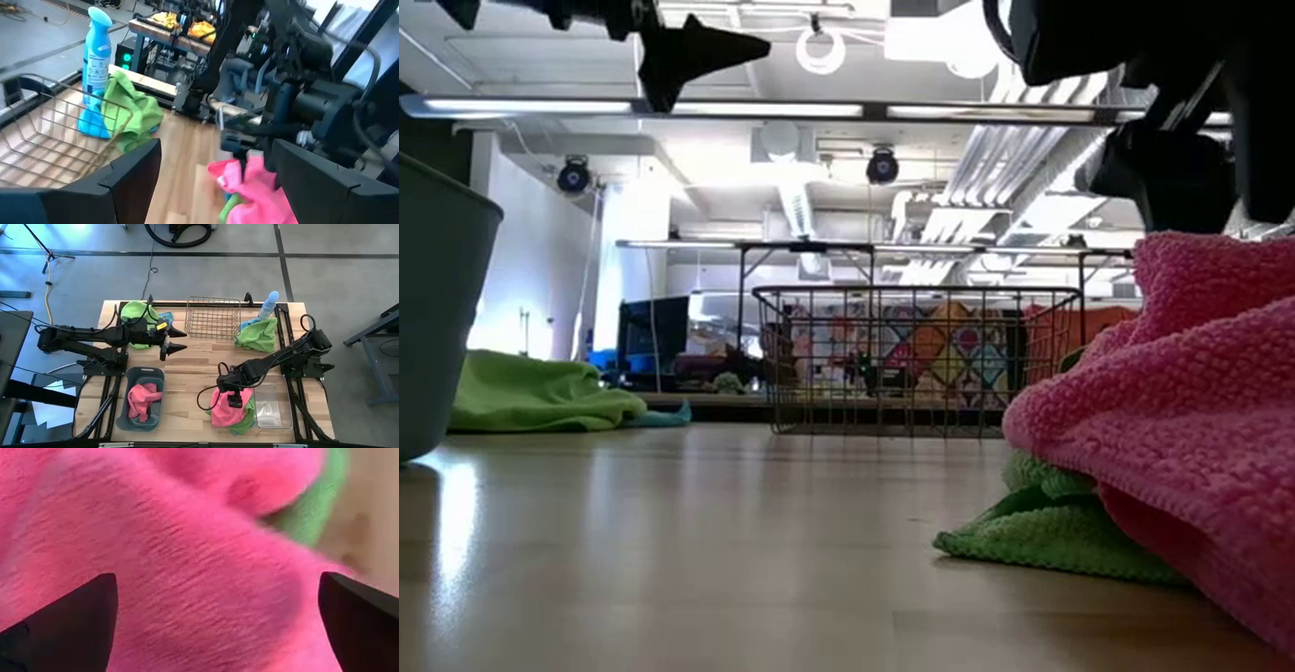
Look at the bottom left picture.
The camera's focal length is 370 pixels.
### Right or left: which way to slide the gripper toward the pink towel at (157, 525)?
Left

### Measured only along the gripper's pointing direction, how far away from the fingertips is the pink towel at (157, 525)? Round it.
~2 centimetres

